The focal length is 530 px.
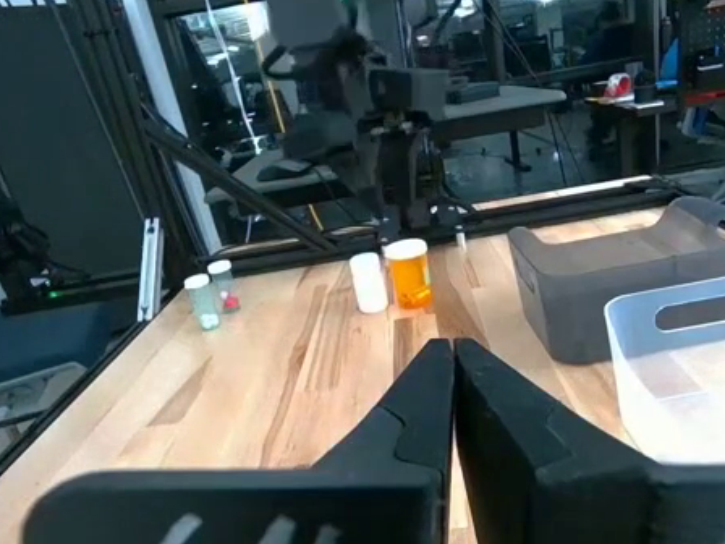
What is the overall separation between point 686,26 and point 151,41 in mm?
3167

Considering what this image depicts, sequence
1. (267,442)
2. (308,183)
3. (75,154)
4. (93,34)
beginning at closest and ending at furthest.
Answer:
(267,442) < (93,34) < (308,183) < (75,154)

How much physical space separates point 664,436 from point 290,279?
523 millimetres

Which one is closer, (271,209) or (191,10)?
(271,209)

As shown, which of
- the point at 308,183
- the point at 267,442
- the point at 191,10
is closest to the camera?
the point at 267,442

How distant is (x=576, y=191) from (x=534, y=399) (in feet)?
2.76

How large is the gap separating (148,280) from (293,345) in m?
0.30

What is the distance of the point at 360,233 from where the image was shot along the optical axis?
2.678 feet

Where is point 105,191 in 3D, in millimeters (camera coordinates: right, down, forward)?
(-1361, -429, 2909)

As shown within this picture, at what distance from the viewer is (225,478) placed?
0.04m

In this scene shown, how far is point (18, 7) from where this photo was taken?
2.96 meters

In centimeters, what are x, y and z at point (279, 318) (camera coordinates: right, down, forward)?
(-9.6, 5.4, 62.8)

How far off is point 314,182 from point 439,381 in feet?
3.48

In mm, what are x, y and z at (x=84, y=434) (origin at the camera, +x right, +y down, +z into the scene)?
(-238, 140, 473)

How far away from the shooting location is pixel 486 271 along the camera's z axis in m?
0.63

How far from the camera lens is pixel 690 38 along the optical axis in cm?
197.0

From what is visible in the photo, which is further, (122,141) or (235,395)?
(122,141)

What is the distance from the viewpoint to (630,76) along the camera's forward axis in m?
2.41

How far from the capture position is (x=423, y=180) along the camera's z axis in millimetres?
571

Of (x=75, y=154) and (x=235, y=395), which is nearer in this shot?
(x=235, y=395)

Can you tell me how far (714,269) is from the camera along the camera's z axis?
0.37 m

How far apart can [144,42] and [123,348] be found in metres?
3.48

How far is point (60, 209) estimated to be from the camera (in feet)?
9.13
